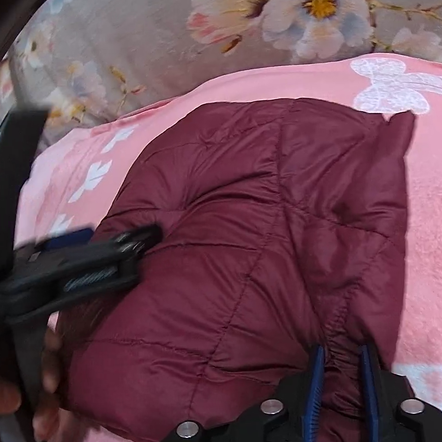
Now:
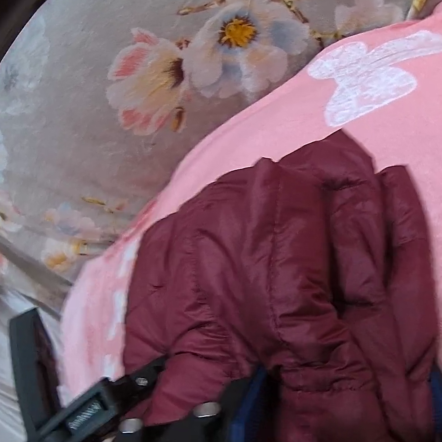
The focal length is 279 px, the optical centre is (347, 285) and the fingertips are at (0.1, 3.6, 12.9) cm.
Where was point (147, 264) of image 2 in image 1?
[200, 125]
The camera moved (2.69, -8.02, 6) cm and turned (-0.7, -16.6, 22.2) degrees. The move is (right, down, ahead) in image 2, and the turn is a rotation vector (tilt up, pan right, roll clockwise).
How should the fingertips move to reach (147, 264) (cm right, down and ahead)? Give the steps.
In image 1: (200, 125)
Lens distortion: too large to triangulate
Estimated depth ≈ 16.9 cm
Right of the camera ≈ -15.0 cm
Down from the camera ≈ -1.5 cm
Offset = (right, down, depth) − fingertips = (-15.0, -1.5, 16.9) − (0.1, 3.6, 12.9) = (-15.1, -5.1, 4.0) cm
Between the fingers? no
